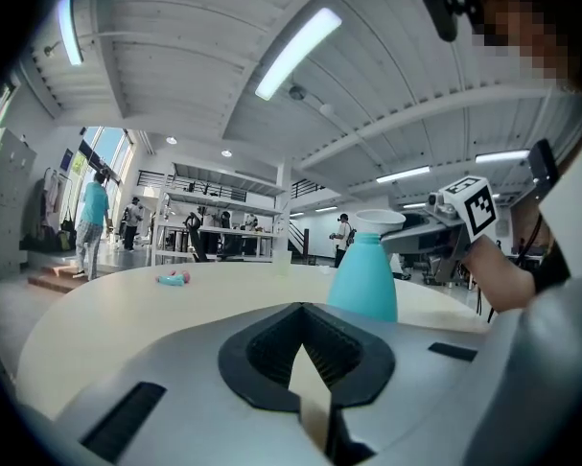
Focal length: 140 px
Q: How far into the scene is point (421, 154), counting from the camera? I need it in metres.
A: 2.19
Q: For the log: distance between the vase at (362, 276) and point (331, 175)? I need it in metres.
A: 4.35
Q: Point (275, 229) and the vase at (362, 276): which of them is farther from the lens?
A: point (275, 229)
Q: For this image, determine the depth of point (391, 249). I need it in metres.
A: 0.17
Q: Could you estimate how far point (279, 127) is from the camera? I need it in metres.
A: 2.27
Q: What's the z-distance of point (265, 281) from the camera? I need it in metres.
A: 0.48
